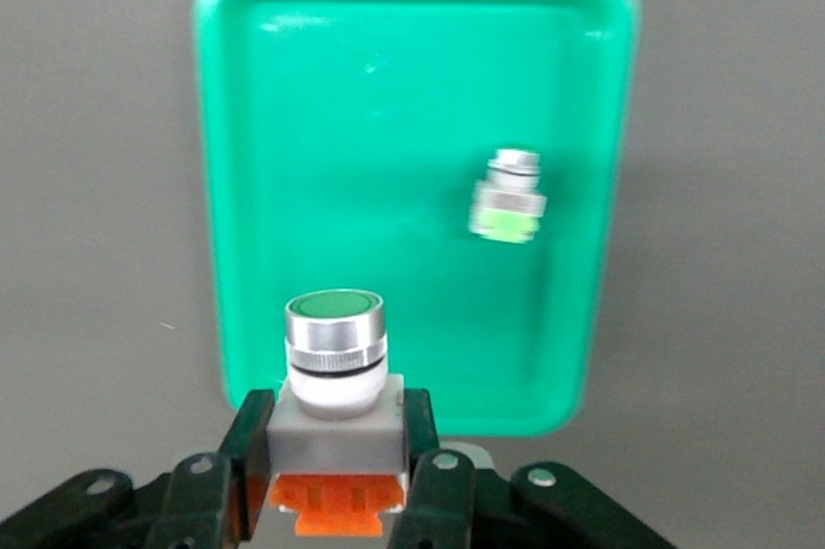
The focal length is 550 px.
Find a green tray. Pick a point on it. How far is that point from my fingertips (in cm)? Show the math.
Where the fingertips would meet: pixel (339, 444), depth ≈ 16.4 cm
Green tray: pixel (367, 80), depth ≈ 36.2 cm
Ahead = object depth − fingertip depth = 36.2 − 16.4 = 19.8 cm
Right of the fingertips ≈ 0.6 cm
Down from the fingertips ≈ -16.5 cm
Total distance = √(ahead² + right² + down²) = √(19.8² + 0.6² + (-16.5)²) = 25.8 cm
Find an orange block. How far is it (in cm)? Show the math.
Location: (333, 504)
Opposite edges: (285, 506), (394, 506)
Span in the image = 394 − 285 = 109 px
Physical span ≈ 3.1 cm
Depth = focal length × physical span / span in the image = 550 × 3.1 / 109 = 15.6 cm
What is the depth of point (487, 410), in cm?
42.4
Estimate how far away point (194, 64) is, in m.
0.362
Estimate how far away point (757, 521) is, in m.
0.474
